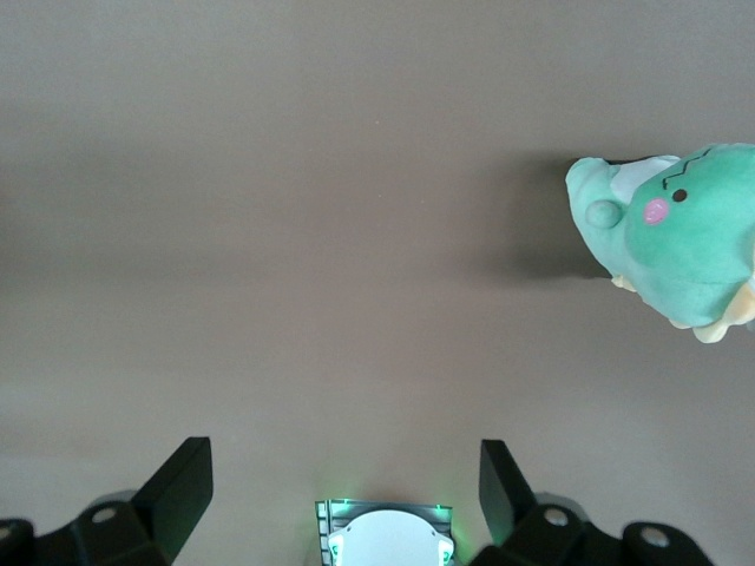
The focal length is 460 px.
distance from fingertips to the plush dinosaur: 259 millimetres.
